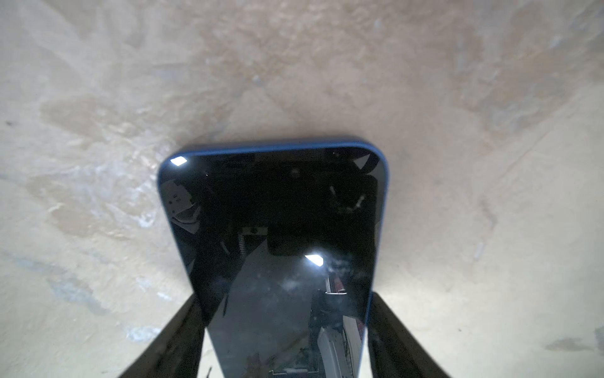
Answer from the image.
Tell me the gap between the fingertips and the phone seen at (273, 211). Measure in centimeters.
5.1 cm from the fingertips.
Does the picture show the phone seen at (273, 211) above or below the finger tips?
The phone seen at (273, 211) appears above the finger tips in the picture.
